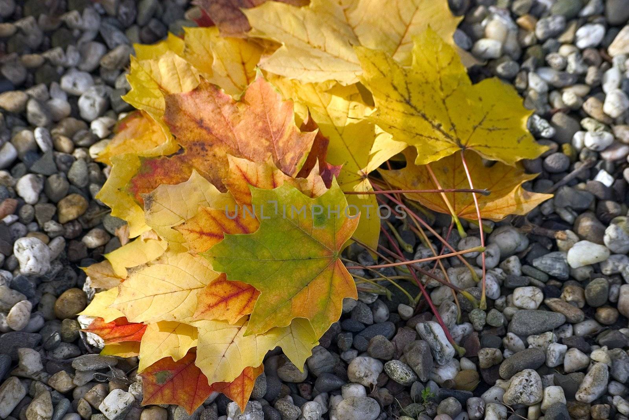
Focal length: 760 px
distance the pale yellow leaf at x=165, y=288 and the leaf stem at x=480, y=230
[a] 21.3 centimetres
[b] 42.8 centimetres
[a] 21.3 centimetres

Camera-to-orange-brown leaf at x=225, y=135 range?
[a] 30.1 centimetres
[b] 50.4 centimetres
[b] 50.4 centimetres

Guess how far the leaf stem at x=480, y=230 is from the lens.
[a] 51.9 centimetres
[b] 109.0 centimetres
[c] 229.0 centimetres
[a] 51.9 centimetres

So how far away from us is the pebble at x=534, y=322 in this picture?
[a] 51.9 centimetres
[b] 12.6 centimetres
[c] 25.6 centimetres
[a] 51.9 centimetres

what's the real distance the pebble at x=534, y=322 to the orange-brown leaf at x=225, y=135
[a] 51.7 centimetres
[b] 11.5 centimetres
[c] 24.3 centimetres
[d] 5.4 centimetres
[c] 24.3 centimetres

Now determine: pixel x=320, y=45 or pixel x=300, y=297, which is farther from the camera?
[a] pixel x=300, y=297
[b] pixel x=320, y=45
[b] pixel x=320, y=45

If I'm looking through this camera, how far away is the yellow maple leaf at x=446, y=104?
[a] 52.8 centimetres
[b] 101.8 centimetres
[a] 52.8 centimetres

